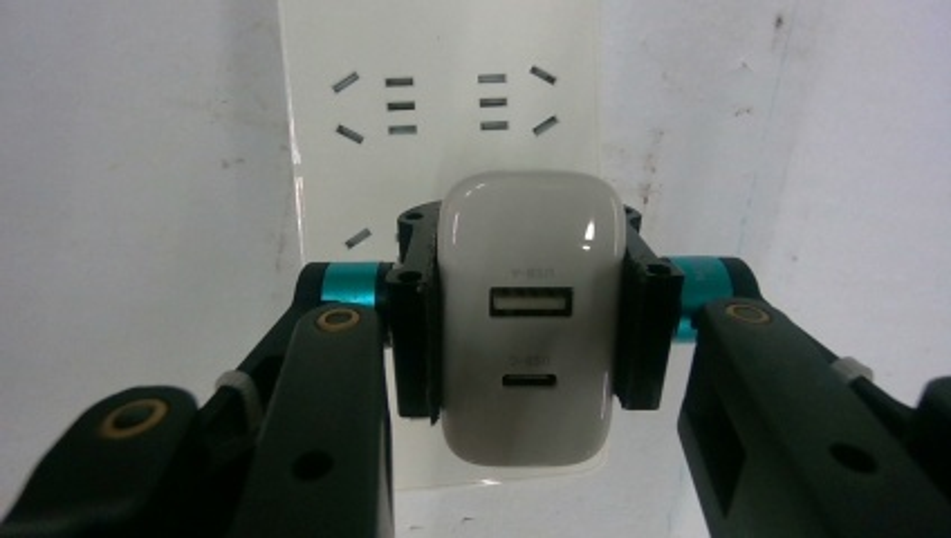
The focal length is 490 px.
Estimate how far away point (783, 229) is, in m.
0.173
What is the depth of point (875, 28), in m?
0.168
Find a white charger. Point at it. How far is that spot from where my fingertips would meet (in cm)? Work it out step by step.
Where the fingertips would meet: at (513, 306), depth ~ 11.2 cm
White charger: at (532, 319), depth ~ 9.4 cm
Ahead = object depth - fingertip depth = 9.4 - 11.2 = -1.8 cm
Right of the fingertips ~ 0.2 cm
Down from the fingertips ~ 0.1 cm
Distance = sqrt(ahead**2 + right**2 + down**2) = sqrt((-1.8)**2 + 0.2**2 + 0.1**2) = 1.8 cm
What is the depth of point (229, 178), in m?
0.158
